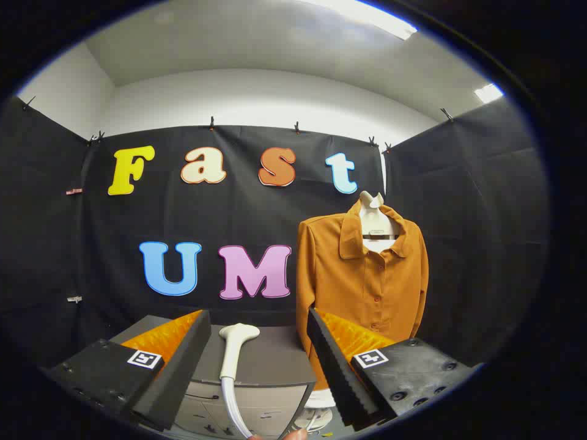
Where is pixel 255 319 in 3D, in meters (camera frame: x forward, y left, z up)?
(0.885, 0.173, -0.581)

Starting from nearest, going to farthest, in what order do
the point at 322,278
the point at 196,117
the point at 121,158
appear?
the point at 322,278 < the point at 121,158 < the point at 196,117

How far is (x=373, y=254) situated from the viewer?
18.54 inches

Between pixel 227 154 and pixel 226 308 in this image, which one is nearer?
pixel 226 308

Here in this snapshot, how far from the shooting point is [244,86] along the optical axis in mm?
1062

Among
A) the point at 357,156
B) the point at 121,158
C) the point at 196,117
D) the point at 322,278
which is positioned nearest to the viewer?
the point at 322,278

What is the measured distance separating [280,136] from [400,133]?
109.0 cm

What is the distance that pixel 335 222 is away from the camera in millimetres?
499

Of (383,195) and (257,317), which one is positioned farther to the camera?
(383,195)

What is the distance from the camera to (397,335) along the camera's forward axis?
442 mm

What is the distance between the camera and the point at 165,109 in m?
0.874

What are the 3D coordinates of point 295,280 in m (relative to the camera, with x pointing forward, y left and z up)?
(0.981, -0.015, -0.350)

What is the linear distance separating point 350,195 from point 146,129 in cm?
130.1

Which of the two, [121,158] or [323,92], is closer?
[121,158]

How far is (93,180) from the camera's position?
0.640 meters

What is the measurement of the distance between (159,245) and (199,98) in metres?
1.072

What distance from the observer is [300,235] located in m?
0.503

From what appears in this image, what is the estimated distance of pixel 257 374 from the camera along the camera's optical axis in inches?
11.99

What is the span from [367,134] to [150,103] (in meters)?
1.544

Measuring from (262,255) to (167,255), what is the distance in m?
0.461

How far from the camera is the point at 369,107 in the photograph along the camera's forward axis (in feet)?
4.411

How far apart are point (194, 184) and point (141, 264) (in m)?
0.523

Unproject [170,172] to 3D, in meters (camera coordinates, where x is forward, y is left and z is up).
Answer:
(0.831, 0.594, 0.284)
